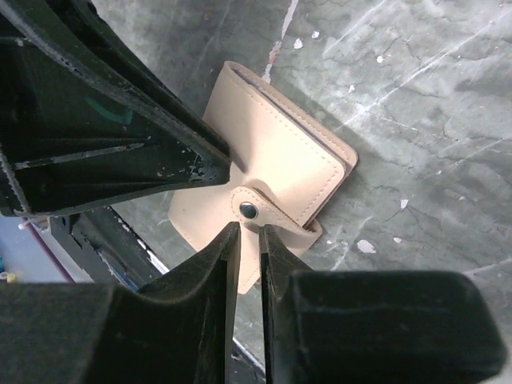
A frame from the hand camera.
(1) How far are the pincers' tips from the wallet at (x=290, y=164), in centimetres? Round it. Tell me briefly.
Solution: Approximately 3 cm.
